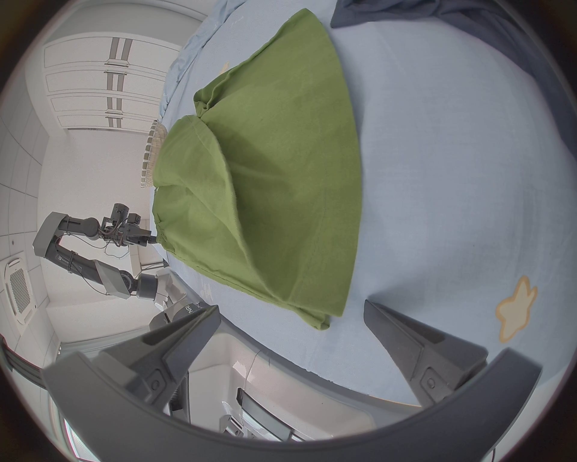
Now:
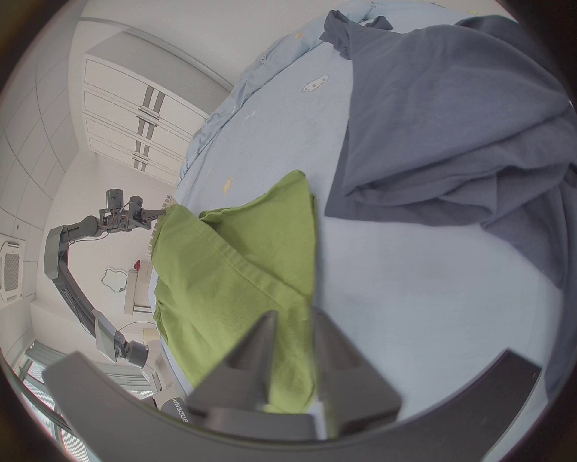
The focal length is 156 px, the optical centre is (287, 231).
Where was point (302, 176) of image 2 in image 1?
[308, 11]
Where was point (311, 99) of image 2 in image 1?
out of view
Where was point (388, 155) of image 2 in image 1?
out of view
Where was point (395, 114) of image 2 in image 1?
out of view
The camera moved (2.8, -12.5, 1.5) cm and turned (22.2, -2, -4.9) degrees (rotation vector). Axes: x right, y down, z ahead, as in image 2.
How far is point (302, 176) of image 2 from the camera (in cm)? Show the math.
Match in image 1: (308, 11)
Lens distortion: too large to triangulate
Estimated depth ≈ 12.1 cm
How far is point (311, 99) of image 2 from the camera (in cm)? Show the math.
Match in image 1: out of view, so can't triangulate
Estimated depth ≈ 18.8 cm
